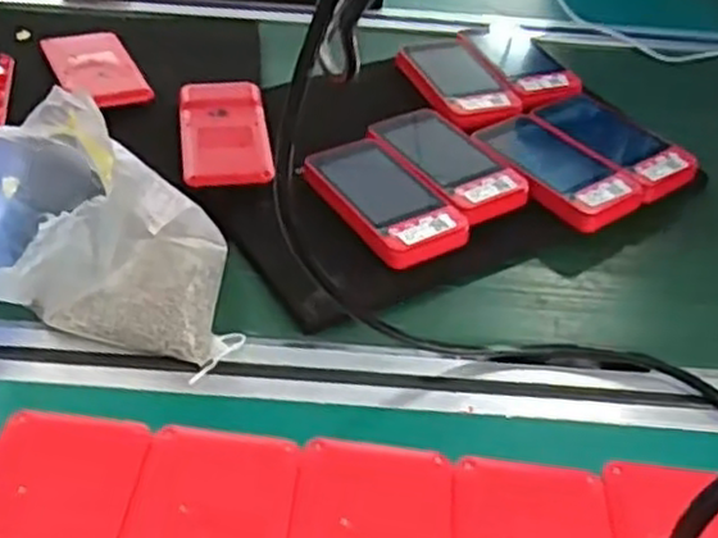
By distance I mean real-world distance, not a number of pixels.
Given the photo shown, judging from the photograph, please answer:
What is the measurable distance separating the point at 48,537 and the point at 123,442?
1.94 inches

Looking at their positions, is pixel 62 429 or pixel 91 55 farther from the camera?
pixel 91 55

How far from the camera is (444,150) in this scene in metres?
0.612

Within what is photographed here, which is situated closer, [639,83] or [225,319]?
[225,319]

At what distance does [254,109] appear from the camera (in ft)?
2.061

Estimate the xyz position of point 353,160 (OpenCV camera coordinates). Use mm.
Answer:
(-4, -77, 596)

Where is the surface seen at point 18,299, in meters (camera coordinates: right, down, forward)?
(-0.197, 0.017, 0.478)

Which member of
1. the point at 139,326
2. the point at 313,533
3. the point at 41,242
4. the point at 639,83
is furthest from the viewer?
the point at 639,83

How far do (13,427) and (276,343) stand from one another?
0.589 ft

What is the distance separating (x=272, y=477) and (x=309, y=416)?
0.128 m

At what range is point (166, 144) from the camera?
61.5 cm

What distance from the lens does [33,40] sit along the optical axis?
70.5 cm

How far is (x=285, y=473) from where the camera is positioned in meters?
0.338

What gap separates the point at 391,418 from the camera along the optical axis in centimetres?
46.7

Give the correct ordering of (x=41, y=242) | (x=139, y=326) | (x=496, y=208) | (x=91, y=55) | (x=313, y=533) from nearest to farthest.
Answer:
(x=313, y=533) → (x=41, y=242) → (x=139, y=326) → (x=496, y=208) → (x=91, y=55)

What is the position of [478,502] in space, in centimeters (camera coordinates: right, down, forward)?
(4.8, 9.3, 33.4)

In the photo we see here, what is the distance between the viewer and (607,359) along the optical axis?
20.42 inches

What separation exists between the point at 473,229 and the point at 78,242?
10.22 inches

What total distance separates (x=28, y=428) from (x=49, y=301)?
0.149 m

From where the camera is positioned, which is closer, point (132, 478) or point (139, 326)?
point (132, 478)

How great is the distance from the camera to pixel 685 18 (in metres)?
1.144

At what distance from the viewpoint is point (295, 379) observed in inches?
18.86
